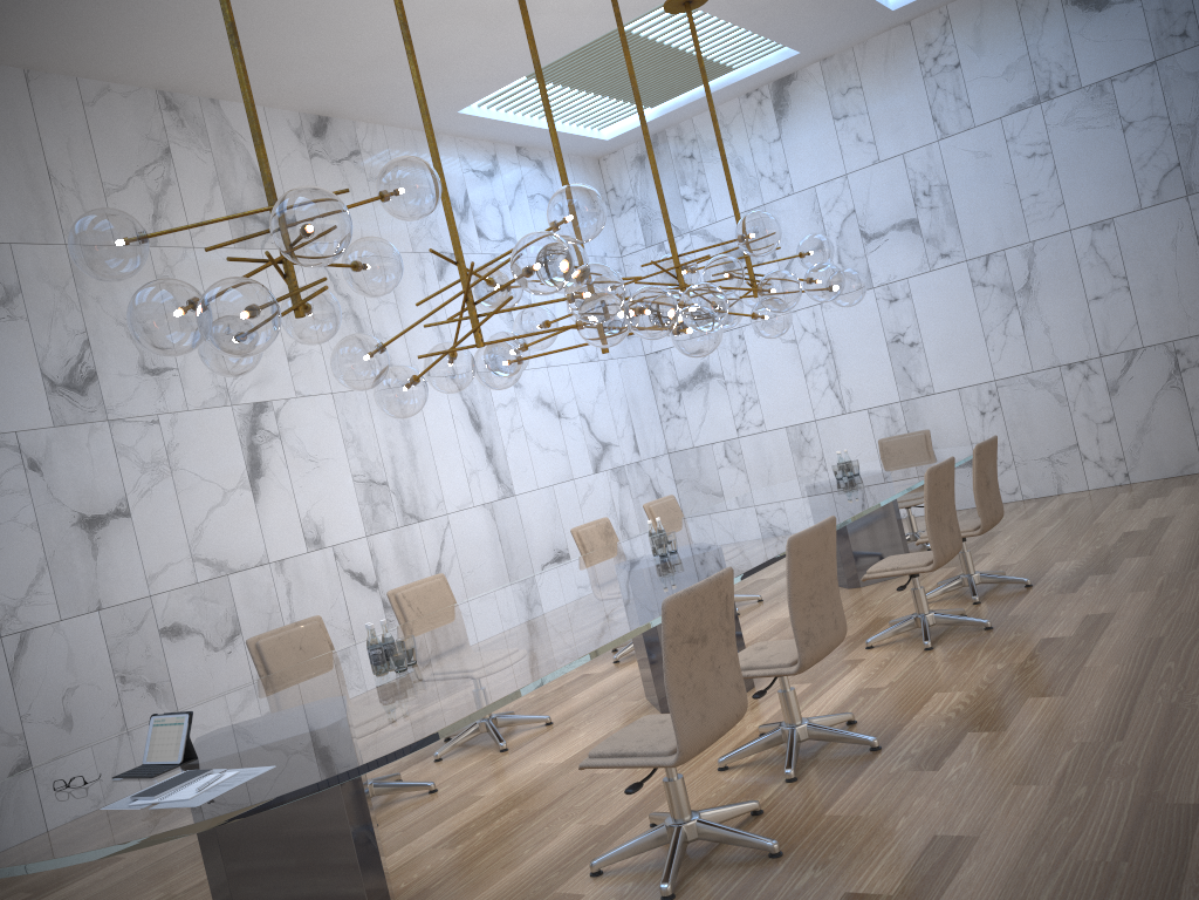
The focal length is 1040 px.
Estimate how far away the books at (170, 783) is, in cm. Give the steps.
Opposite edges: (130, 803), (203, 769)
Physical size ≈ 24.1 cm
Size in the image = √((203 - 130)² + (803 - 769)²) = 81 px
Depth = focal length × physical size / size in the image = 1040 × 24.1 / 81 = 309.4 cm
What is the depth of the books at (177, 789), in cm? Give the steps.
Opposite edges: (129, 804), (238, 771)
Physical size ≈ 33.5 cm
Size in the image = √((238 - 129)² + (804 - 771)²) = 114 px
Depth = focal length × physical size / size in the image = 1040 × 33.5 / 114 = 305.6 cm
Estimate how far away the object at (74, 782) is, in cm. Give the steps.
Opposite edges: (52, 787), (101, 777)
Physical size ≈ 16.8 cm
Size in the image = √((101 - 52)² + (787 - 777)²) = 50 px
Depth = focal length × physical size / size in the image = 1040 × 16.8 / 50 = 349.4 cm
